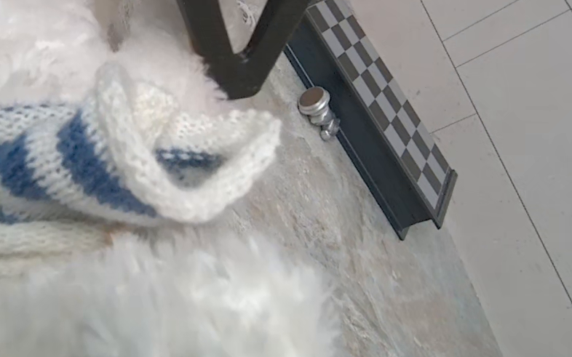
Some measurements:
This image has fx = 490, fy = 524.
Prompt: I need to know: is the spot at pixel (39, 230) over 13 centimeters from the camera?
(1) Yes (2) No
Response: 2

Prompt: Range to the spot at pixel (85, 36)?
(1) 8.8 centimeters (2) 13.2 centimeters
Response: 2

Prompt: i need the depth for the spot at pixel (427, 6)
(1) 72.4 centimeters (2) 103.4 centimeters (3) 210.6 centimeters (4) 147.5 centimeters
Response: 1

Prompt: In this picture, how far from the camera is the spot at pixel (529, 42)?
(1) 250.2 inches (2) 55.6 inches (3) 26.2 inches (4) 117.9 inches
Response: 3

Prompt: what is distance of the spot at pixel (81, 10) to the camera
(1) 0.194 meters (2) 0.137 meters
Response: 2

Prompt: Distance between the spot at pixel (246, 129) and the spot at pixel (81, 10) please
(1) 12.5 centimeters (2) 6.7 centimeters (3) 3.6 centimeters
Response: 2

